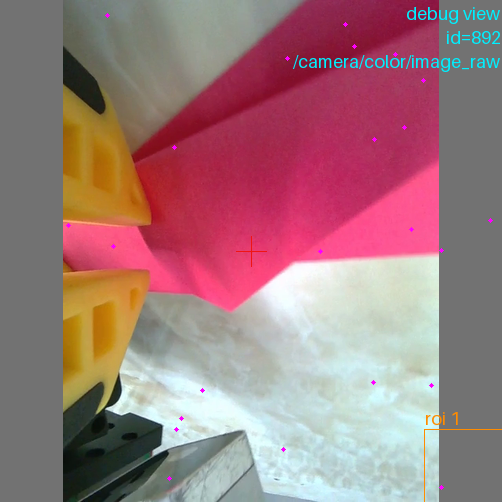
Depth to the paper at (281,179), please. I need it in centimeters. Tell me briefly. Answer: About 7.2 cm from the camera.
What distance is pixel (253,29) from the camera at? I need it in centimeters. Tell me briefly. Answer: Approximately 6.2 cm.
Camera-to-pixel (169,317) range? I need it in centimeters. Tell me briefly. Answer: Maybe 14.9 cm.
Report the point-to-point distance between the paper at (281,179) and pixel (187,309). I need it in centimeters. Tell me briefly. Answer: Close to 8.9 cm.
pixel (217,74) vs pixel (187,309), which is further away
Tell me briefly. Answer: Pixel (187,309) is the more distant one.
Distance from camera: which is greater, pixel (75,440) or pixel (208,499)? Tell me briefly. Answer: I'd go with pixel (75,440).
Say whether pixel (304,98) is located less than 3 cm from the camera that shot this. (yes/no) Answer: no
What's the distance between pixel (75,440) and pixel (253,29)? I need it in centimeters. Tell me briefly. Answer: Close to 13.3 cm.
